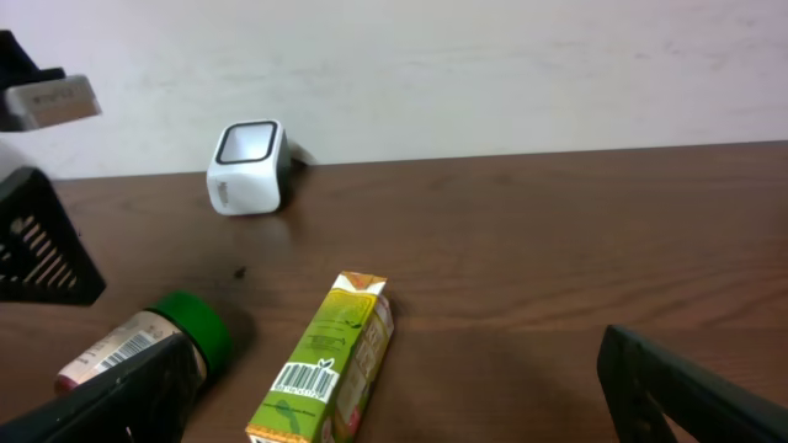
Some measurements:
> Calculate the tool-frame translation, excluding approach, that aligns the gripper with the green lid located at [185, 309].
Left: 13.7 cm; down: 9.3 cm.
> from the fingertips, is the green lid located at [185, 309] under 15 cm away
No.
